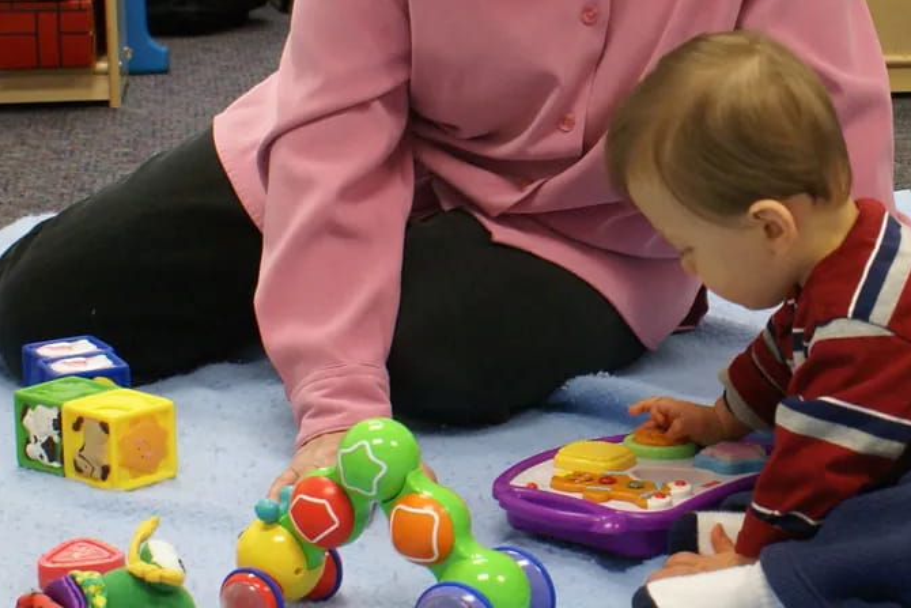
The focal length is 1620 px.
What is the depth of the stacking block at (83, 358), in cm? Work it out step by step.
Endpoints: (21, 360), (126, 363)
Actual size ≈ 8.7 cm
Size in the image = sqrt((126 - 21)^2 + (363 - 360)^2) = 105 px
Depth = focal length * actual size / size in the image = 1620 * 8.7 / 105 = 134.2 cm
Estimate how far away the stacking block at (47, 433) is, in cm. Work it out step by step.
Endpoints: (19, 388), (116, 388)
Actual size ≈ 7.4 cm
Size in the image = 116 - 19 = 97 px
Depth = focal length * actual size / size in the image = 1620 * 7.4 / 97 = 123.6 cm
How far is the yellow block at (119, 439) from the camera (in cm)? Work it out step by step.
Endpoints: (61, 438), (177, 438)
Actual size ≈ 8.7 cm
Size in the image = 177 - 61 = 116 px
Depth = focal length * actual size / size in the image = 1620 * 8.7 / 116 = 121.5 cm
